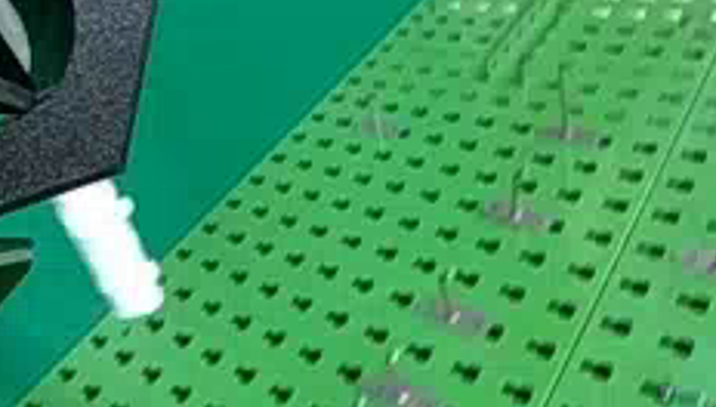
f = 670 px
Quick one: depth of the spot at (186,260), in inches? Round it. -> 33 in
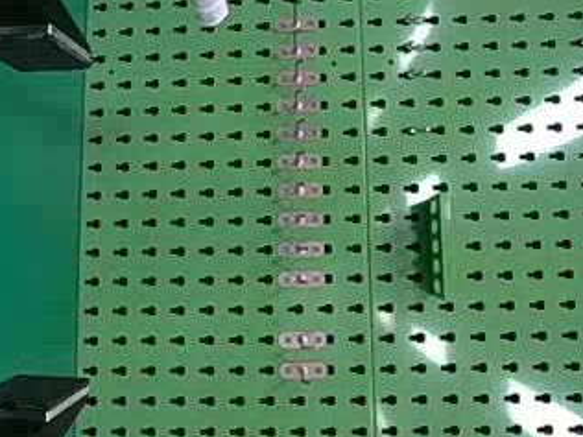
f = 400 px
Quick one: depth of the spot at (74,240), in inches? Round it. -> 27 in
